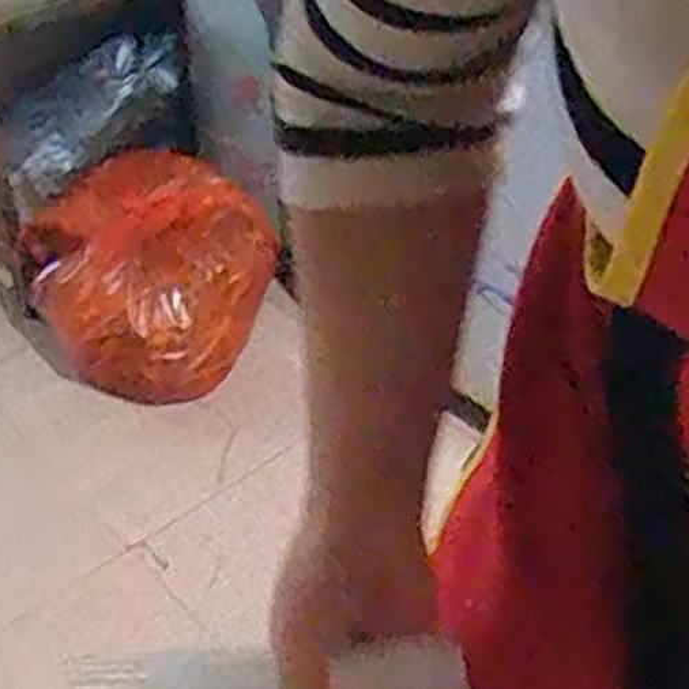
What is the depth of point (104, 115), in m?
1.779
